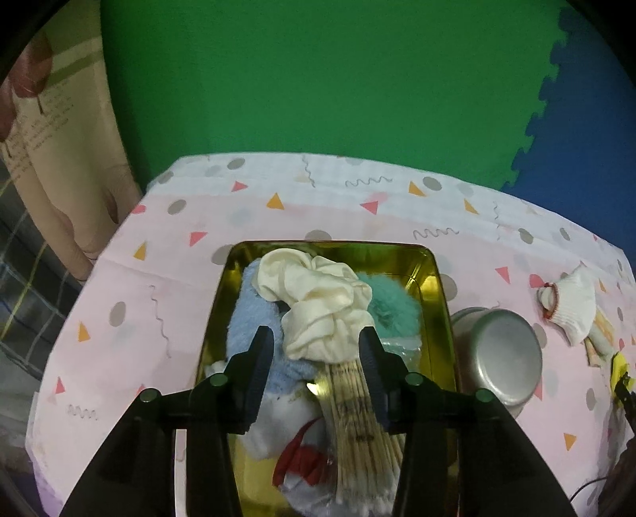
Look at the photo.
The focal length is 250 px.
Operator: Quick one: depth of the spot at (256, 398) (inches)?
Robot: 3.0 in
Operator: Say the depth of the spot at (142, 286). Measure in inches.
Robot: 9.2 in
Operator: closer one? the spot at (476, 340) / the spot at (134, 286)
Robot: The spot at (476, 340)
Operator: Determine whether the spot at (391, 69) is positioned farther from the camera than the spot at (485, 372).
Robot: Yes
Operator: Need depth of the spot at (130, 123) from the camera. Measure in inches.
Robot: 13.9 in
